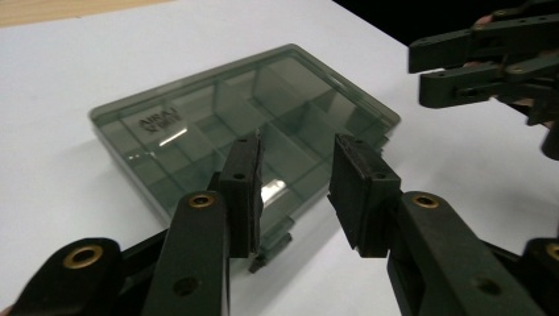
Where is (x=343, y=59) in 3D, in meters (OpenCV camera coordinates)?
(0.089, -0.134, 0.390)

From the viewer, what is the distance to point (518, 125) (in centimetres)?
39.1

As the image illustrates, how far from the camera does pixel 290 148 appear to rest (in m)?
0.208

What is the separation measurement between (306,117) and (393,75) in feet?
0.705

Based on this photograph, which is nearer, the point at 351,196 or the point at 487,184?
the point at 351,196

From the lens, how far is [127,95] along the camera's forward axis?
25.6 cm

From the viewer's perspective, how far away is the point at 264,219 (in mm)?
155

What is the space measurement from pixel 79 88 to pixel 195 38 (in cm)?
14.2

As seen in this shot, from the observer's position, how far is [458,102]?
17.9 centimetres

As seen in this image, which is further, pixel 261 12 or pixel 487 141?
pixel 261 12

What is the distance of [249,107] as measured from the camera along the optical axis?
222mm

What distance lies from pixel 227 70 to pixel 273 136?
0.244 ft

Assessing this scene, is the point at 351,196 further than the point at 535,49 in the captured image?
No

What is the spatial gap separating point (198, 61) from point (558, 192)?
1.383ft

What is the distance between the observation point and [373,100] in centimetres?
25.5

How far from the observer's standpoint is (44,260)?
162mm

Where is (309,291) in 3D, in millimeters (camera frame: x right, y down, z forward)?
(20, 87, 184)

